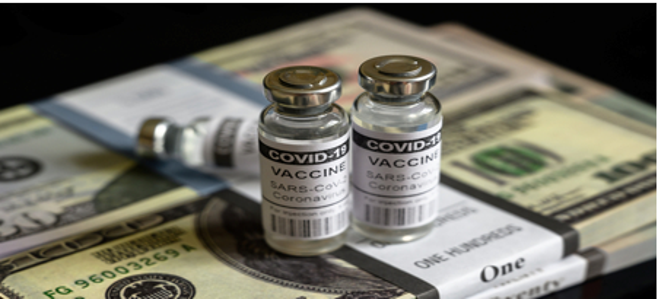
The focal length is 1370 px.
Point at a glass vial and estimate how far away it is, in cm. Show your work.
Pixel: (304, 161)
Edges: (302, 66), (307, 254)
Apparent size = √((307 − 302)² + (254 − 66)²) = 188 px
Real size ≈ 3.6 cm
Depth = focal length × real size ÷ apparent size = 1370 × 3.6 ÷ 188 = 26.2 cm
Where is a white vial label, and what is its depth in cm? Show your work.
Pixel: (396, 177)
Edges: (393, 228), (399, 133)
Apparent size = √((399 − 393)² + (228 − 133)²) = 95 px
Real size ≈ 1.9 cm
Depth = focal length × real size ÷ apparent size = 1370 × 1.9 ÷ 95 = 27.4 cm
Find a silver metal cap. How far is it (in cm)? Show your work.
Pixel: (302, 86)
Edges: (264, 86), (339, 86)
Apparent size = 339 − 264 = 75 px
Real size ≈ 1.4 cm
Depth = focal length × real size ÷ apparent size = 1370 × 1.4 ÷ 75 = 25.6 cm
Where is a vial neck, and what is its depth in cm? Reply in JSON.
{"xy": [396, 99], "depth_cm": 26.2}
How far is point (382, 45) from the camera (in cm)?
38.9
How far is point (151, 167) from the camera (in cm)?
32.0
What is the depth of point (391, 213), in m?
0.274
